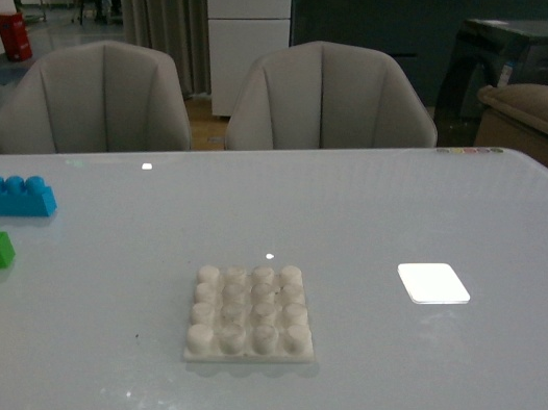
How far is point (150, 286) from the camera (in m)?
0.501
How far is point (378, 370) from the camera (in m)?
0.402
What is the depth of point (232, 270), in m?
0.480
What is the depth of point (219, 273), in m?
0.481
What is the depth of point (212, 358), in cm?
40.0
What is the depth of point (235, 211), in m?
0.651
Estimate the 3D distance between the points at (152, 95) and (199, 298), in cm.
69.7
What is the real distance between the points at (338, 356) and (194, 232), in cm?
29.9
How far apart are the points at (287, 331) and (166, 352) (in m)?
0.128
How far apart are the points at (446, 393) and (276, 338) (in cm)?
16.2
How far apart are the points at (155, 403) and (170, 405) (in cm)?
1.3
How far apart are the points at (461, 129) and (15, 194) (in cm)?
228.1
